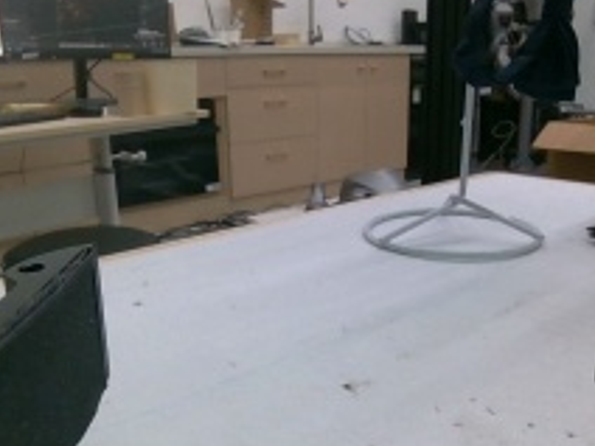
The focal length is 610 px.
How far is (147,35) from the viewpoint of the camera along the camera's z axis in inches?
78.41

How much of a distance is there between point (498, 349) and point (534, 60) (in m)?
0.189

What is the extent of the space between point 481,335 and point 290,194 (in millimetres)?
3028

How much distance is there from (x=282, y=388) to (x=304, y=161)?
3.102 m

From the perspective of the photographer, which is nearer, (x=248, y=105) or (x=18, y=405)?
(x=18, y=405)

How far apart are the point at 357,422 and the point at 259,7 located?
3160 millimetres

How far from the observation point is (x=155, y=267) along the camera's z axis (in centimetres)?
41.7

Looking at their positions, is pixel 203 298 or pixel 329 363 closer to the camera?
pixel 329 363

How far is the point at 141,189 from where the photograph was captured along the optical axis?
2838 millimetres

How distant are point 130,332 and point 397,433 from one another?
15.7cm

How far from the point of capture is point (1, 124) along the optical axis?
148.8 centimetres

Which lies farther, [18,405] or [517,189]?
[517,189]

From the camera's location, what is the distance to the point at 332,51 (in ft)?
10.794

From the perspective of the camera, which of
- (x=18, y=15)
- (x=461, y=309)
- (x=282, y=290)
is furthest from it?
(x=18, y=15)

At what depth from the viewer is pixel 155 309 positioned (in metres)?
0.343

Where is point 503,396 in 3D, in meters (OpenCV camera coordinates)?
(0.084, 0.071, 0.246)

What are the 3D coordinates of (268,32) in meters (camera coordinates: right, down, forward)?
(-0.154, -0.990, 3.200)

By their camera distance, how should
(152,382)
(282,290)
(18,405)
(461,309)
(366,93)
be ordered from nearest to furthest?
(18,405)
(152,382)
(461,309)
(282,290)
(366,93)

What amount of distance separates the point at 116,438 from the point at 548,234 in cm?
37.4

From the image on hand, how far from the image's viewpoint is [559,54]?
375 millimetres

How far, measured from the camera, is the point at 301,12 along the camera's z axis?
133.64 inches

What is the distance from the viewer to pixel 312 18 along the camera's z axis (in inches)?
135.22

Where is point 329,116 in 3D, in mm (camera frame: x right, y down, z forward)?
(176, -583, 3371)
